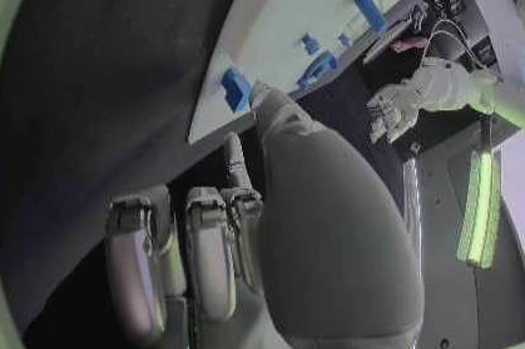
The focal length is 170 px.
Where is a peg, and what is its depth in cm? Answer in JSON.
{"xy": [233, 85], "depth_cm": 12.2}
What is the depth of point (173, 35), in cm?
6.9
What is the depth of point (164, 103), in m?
0.106
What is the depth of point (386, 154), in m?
1.886
